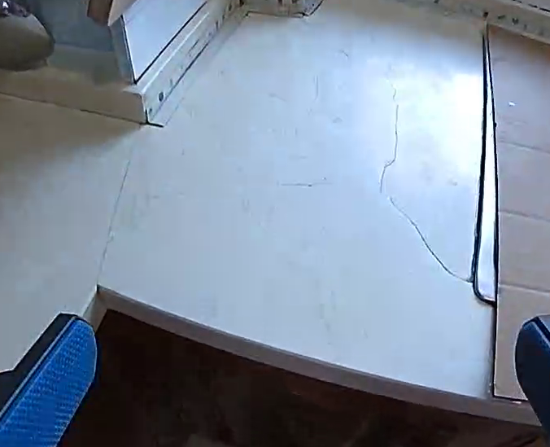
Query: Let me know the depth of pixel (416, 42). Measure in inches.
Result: 23.7 inches.
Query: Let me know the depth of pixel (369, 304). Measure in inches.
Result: 15.4 inches.
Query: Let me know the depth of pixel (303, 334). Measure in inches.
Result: 14.8 inches.
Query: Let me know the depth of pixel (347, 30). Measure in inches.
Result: 24.0 inches.
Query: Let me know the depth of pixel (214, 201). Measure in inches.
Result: 17.6 inches.
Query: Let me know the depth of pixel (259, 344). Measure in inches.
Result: 14.7 inches.
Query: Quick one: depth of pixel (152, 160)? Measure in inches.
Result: 18.7 inches.
